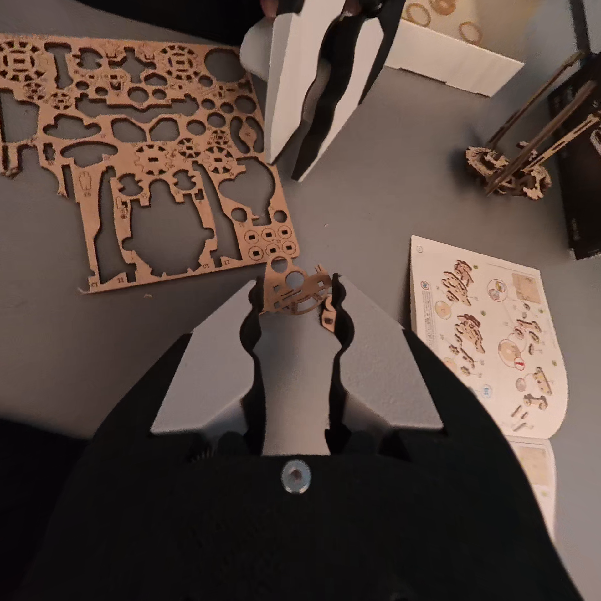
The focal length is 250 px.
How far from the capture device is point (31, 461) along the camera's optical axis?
0.120m

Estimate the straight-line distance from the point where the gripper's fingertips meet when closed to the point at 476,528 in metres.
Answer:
0.126

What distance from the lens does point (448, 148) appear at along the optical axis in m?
0.243

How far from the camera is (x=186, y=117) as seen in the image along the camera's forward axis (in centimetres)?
18.3

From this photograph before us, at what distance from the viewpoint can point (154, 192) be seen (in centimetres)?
17.2

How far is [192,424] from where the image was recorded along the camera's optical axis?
0.063m

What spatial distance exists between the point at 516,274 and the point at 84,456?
310 millimetres

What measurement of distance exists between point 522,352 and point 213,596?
25.6cm

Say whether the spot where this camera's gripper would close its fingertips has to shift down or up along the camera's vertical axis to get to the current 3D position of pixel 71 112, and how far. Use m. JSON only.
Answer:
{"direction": "up", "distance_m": 0.110}

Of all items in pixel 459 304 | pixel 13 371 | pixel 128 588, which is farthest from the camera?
pixel 459 304

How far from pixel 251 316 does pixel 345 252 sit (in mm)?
120

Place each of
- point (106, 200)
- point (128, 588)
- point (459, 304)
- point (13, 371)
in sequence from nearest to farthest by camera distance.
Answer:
point (128, 588), point (13, 371), point (106, 200), point (459, 304)

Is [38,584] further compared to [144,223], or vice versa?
[144,223]

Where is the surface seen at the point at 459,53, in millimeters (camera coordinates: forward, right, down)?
(229, 145, -224)

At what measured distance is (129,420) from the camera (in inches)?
2.53

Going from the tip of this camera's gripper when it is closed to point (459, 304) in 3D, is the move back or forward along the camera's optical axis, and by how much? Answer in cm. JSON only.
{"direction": "forward", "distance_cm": 5.3}

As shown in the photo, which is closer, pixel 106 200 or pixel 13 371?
pixel 13 371

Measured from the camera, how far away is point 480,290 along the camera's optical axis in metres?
0.216

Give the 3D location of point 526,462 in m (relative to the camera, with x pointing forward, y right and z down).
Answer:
(0.201, 0.181, 0.130)

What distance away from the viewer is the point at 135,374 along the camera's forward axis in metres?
0.152

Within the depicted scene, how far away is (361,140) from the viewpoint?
22.1cm

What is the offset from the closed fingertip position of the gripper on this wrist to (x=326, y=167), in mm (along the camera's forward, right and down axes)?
(55, 23, -96)

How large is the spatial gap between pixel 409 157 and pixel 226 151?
162 mm

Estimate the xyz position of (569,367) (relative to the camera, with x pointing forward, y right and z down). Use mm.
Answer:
(233, 248, 62)

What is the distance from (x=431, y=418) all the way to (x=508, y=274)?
23.5 centimetres

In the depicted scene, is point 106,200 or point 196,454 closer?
point 196,454

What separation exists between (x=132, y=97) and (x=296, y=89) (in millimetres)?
129
